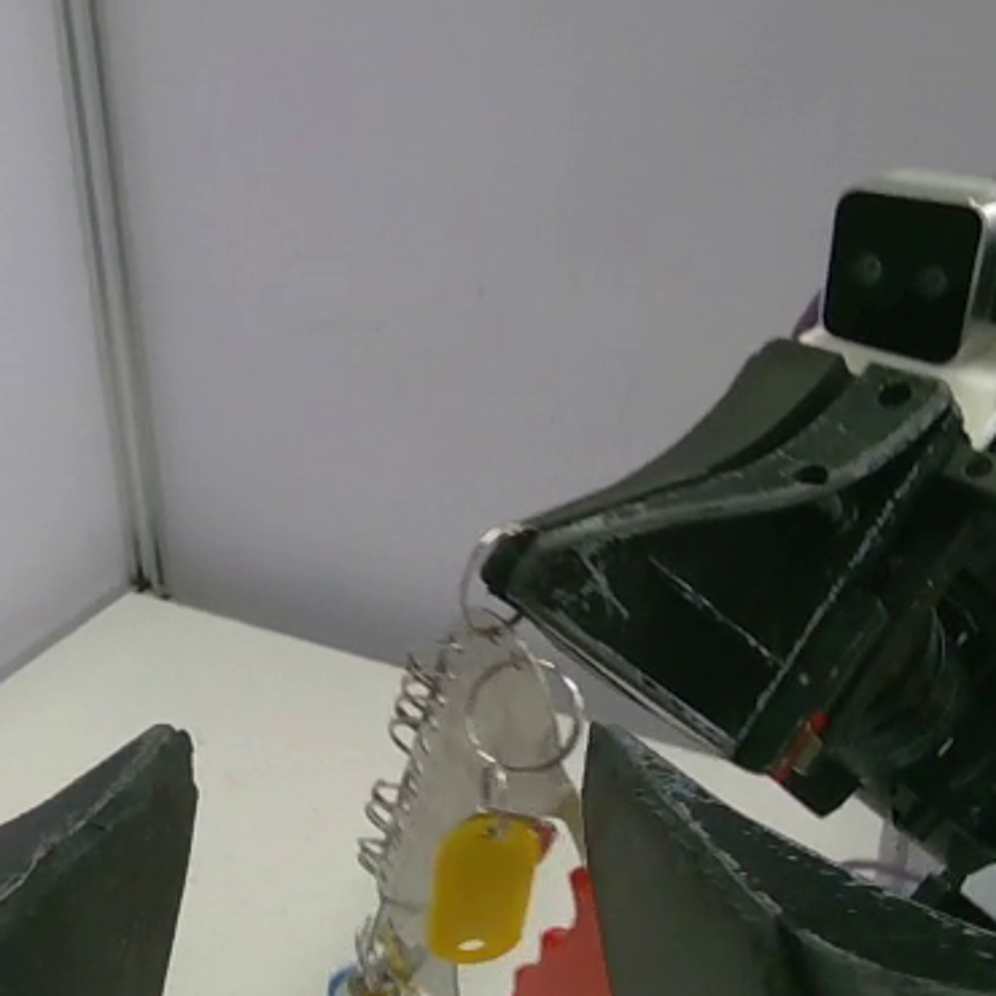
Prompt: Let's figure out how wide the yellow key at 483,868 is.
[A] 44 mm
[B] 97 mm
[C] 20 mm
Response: [C]

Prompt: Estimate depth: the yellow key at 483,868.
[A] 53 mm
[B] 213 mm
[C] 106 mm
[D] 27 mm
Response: [B]

